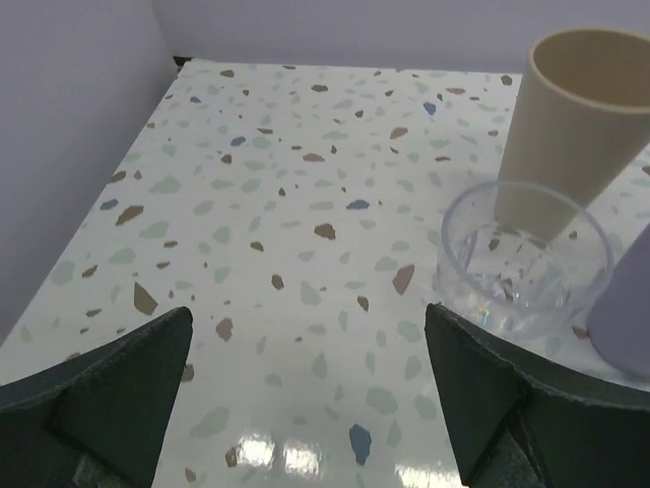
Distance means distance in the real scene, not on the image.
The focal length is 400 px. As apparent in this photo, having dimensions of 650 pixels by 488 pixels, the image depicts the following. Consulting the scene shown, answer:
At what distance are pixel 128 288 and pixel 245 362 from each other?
0.370 ft

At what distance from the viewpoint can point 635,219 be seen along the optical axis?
31.5cm

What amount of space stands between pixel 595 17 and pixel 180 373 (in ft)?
1.640

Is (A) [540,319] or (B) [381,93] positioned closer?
(A) [540,319]

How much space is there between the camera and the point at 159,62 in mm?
482

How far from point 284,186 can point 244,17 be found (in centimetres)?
24.3

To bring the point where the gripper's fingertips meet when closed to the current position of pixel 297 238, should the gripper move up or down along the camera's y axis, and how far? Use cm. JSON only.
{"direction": "up", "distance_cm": 3.1}

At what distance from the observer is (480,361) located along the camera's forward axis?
0.097m

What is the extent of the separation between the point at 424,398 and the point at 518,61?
39.8 centimetres

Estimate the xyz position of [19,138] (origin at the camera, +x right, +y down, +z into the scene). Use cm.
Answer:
(-24.6, -8.5, 30.9)

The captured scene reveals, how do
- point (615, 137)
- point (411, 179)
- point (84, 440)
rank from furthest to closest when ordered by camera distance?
1. point (411, 179)
2. point (615, 137)
3. point (84, 440)

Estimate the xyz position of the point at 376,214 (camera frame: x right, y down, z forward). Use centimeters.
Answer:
(3.7, -2.8, 32.9)

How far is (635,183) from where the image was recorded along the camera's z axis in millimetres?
337

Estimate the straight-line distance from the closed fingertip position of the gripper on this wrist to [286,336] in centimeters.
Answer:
12.9

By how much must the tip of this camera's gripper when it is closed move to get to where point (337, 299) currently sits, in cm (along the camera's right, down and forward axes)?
(1.3, 1.3, 13.6)

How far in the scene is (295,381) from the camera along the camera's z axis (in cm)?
25.1

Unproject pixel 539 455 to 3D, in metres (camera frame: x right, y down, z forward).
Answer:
(0.038, 0.038, 0.071)

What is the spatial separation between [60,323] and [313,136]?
0.265 meters

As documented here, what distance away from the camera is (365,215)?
32.9cm

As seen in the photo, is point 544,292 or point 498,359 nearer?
point 498,359

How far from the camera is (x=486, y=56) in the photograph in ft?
1.469

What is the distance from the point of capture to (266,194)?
1.139 feet

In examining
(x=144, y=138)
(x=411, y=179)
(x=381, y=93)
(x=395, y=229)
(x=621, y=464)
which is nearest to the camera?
(x=621, y=464)

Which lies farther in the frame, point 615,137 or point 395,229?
point 395,229

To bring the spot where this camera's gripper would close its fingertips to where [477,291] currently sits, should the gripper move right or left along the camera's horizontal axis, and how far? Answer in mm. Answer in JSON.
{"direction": "right", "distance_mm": 77}

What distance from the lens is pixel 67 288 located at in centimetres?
30.0

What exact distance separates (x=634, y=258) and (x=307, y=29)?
405 mm
